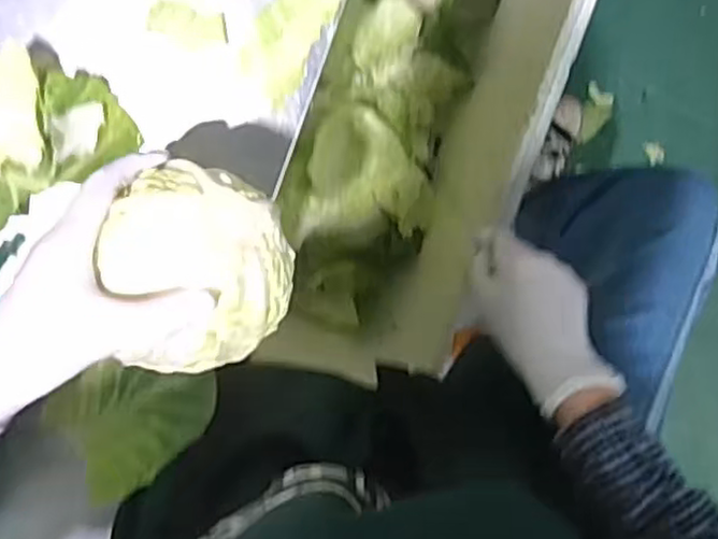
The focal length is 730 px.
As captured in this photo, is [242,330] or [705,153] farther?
[705,153]

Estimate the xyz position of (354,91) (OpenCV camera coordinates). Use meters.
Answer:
(-0.006, -0.251, 0.996)

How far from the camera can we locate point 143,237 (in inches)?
15.08

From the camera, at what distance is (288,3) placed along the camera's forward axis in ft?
1.835

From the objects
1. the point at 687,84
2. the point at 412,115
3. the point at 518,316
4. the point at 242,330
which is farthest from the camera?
the point at 687,84

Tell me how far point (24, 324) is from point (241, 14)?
11.88 inches

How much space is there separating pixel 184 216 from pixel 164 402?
0.859ft

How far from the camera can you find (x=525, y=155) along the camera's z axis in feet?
2.577

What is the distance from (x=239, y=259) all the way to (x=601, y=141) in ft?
4.416

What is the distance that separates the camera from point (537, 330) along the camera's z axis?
530 millimetres

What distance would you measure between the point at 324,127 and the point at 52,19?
0.395 m

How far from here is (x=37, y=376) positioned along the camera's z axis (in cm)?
37.4

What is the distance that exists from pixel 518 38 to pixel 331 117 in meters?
0.261

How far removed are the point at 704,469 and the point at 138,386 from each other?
57.83 inches

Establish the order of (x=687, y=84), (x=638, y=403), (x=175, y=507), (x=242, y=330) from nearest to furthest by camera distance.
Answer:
(x=242, y=330) < (x=175, y=507) < (x=638, y=403) < (x=687, y=84)

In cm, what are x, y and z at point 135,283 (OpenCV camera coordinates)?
(-11.4, 0.5, 38.0)

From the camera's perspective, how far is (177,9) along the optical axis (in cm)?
55.3

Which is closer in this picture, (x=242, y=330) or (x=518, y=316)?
(x=242, y=330)

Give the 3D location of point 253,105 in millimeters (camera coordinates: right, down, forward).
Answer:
(-85, -134, 577)

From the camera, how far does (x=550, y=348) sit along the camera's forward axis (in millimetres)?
527

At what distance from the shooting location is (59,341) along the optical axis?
0.375 m

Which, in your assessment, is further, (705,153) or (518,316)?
(705,153)

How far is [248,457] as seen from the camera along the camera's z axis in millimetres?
489
